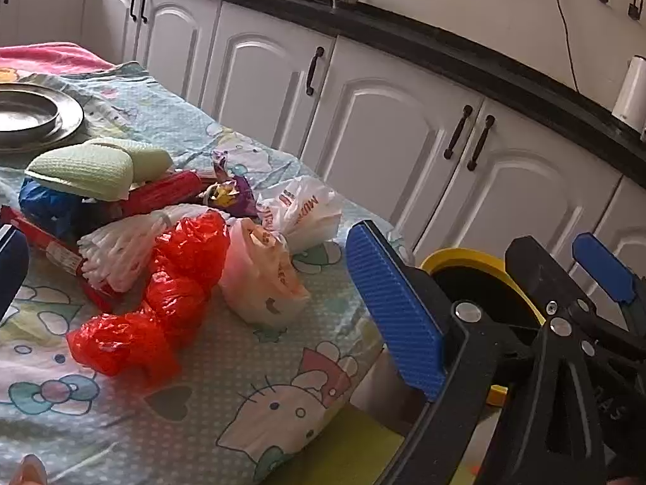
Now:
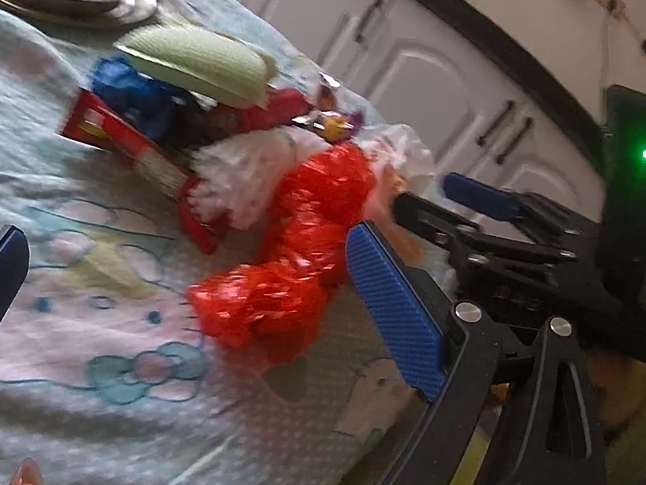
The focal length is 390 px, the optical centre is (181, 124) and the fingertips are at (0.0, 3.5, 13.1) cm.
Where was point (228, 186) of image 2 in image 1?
[98, 261]
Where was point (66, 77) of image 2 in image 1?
[3, 197]
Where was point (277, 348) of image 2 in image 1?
[152, 378]
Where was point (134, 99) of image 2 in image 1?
[47, 206]
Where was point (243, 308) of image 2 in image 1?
[91, 345]
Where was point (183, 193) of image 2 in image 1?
[78, 271]
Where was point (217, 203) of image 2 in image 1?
[96, 275]
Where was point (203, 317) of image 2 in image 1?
[74, 353]
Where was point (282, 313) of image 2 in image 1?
[119, 346]
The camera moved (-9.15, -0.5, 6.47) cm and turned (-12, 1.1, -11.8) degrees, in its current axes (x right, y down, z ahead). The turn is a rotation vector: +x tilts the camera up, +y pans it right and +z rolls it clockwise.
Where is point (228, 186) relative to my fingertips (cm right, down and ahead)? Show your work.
In image 1: (98, 261)
Lens distortion: small
Corrected for the turn = (98, 261) rotated by (12, -1.1, 11.8) degrees = (77, 156)
Disparity in x = 77 - 228 = -151 px
Pixels from centre = 77 - 181 = -104 px
Depth = (focal length * move right - pixels from centre * move ahead) / disparity = (390 * (-9.15) - (-104) * 6.47) / (-151) = (-3568.5 - (-672.88)) / (-151) = -2895.62 / (-151) = 19.2 cm
Right of the camera = (x - centre x) * depth / focal length = (228 - 181) * 19.2 / 390 = 2.3 cm
Down from the camera = (y - centre y) * depth / focal length = (186 - 124) * 19.2 / 390 = 3.1 cm
From the fingertips = (right, down, depth) - fingertips = (2.3, 3.1, 19.2) - (0.0, 3.5, 13.1) = (2.3, -0.4, 6.1) cm
Is that point where the fingertips would close? no
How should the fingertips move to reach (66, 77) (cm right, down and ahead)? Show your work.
In image 1: (3, 197)
Lens distortion: too large to triangulate
Depth ~ 25.8 cm
Right of the camera ~ -7.9 cm
Down from the camera ~ -3.3 cm
From the fingertips = (right, down, depth) - fingertips = (-7.9, -3.3, 25.8) - (0.0, 3.5, 13.1) = (-7.9, -6.8, 12.7) cm
Is that point where the fingertips would close? no
